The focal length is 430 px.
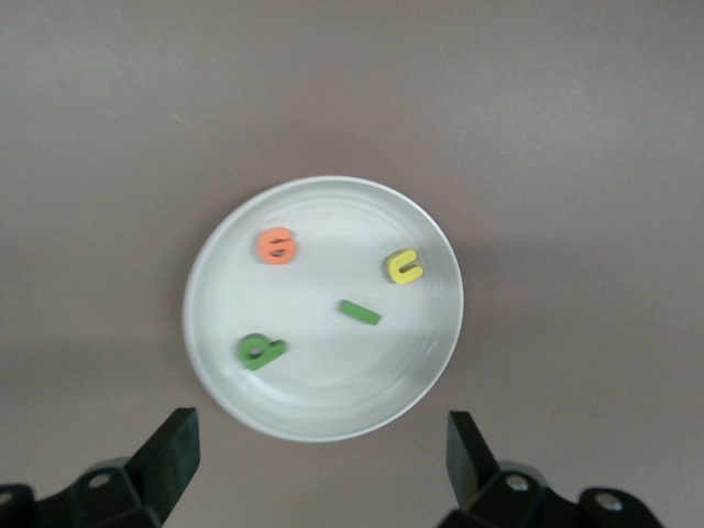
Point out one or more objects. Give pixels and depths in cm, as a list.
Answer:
- beige plate [331,380]: 33.7 cm

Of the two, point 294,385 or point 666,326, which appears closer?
point 294,385

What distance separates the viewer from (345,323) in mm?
329

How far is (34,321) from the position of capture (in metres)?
0.290

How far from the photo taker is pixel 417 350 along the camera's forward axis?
0.338 meters

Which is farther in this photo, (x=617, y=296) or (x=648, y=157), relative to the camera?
(x=617, y=296)

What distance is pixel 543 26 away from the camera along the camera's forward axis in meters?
0.310

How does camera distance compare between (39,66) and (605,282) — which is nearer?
(39,66)

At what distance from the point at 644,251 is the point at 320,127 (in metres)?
0.299

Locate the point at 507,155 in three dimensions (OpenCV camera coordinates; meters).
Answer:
(0.118, -0.085, 0.327)

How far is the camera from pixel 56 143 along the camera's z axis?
26.9cm

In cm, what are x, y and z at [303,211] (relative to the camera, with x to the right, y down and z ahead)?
(-3.6, -3.8, 29.8)

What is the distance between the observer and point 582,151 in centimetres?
33.7

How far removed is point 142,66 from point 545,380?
0.398m

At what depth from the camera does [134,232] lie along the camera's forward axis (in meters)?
0.289

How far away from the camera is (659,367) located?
0.402 meters

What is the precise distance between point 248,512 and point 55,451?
0.509 ft

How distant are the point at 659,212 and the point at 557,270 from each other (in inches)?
4.12
